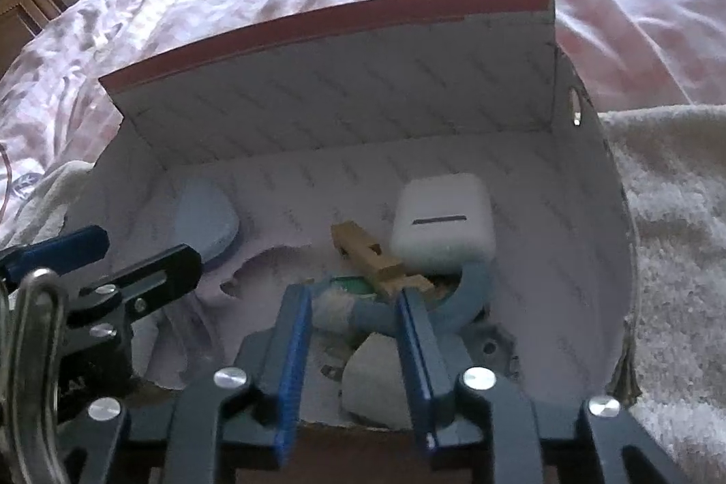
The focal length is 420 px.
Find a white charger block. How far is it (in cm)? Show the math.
Position in the image: (443, 225)
Edges: (393, 231), (492, 218)
Size in the image = sqrt((492 - 393)**2 + (231 - 218)**2) = 100 px
True size ~ 4.1 cm
Distance = focal length * true size / size in the image = 420 * 4.1 / 100 = 17.2 cm
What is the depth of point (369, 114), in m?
0.232
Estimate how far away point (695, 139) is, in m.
0.170
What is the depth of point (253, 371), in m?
0.083
